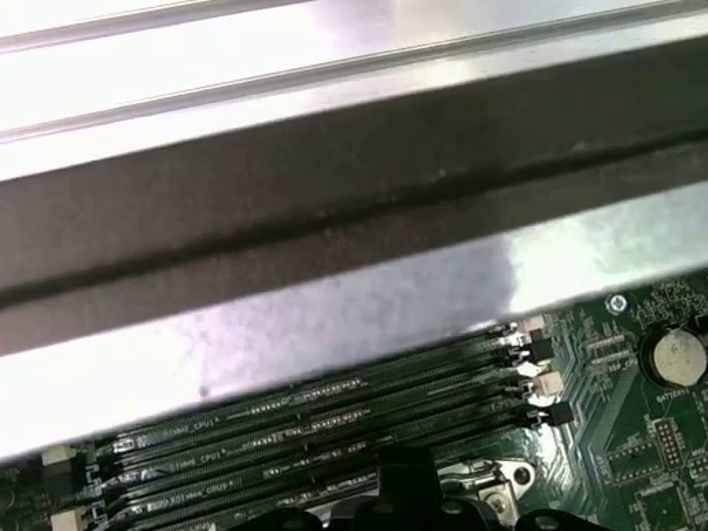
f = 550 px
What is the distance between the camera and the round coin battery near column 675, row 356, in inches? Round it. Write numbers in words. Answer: Seven inches.
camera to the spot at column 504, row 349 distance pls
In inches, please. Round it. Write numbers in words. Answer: Seven inches.
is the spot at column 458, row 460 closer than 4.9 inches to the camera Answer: No.
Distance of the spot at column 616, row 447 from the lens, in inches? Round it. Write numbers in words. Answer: Seven inches.
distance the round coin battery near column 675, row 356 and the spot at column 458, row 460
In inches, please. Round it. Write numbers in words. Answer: Three inches.
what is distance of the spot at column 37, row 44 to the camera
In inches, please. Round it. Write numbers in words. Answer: Nine inches.
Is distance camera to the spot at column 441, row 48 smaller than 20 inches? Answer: Yes.
